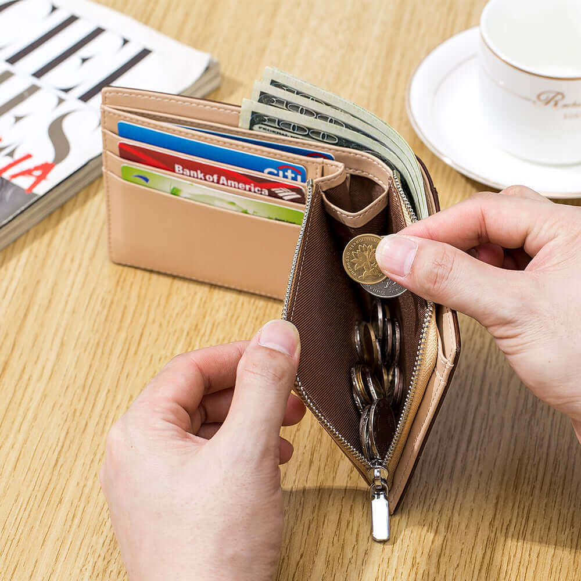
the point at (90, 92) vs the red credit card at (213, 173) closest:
The red credit card at (213, 173).
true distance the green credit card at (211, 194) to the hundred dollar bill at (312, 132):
0.05 m.
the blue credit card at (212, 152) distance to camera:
0.43 m.
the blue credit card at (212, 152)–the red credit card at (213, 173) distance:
0.01 m.
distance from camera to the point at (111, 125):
0.44 m.
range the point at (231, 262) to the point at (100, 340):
0.07 m.
